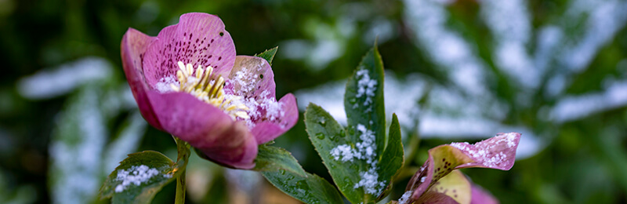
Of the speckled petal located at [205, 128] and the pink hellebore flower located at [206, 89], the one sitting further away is the pink hellebore flower.
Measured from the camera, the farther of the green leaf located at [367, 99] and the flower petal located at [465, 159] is the green leaf.
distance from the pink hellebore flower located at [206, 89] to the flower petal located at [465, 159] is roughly 0.09 meters
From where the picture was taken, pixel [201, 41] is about 0.24 meters away.
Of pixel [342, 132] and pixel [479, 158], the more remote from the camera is pixel [342, 132].
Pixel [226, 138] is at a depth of 0.20 meters.
